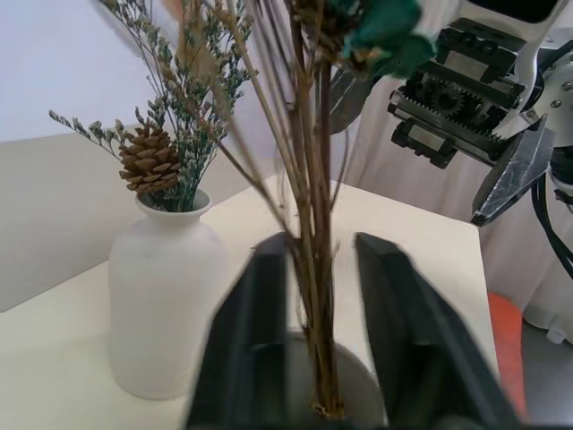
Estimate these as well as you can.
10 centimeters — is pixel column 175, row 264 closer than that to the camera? Nope.
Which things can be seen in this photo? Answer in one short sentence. There is a white vase, a pinecone, dried stems and sprigs, a pale table, gripper fingers, another robot arm and a curtain.
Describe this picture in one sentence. Dark gripper fingers reach around dried stems standing in a container on a pale table, with a white vase of dried sprigs and a pinecone on the left and another robot arm at the upper right.
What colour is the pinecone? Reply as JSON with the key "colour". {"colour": "brown"}
